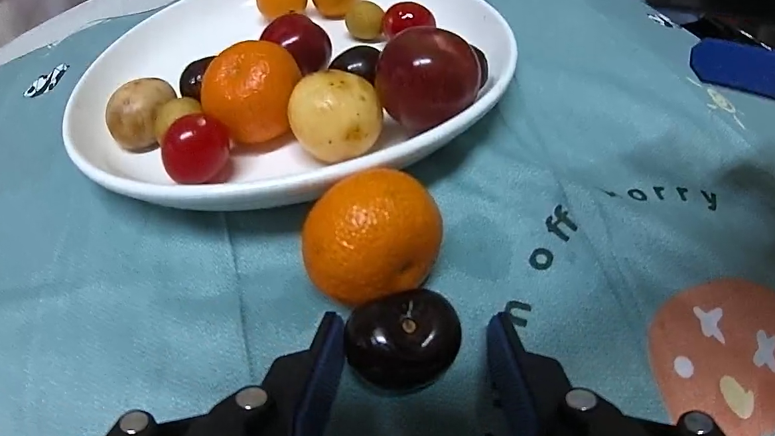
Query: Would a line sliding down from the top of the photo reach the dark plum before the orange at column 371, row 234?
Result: No.
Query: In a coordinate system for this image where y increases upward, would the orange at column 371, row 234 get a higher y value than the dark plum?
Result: Yes.
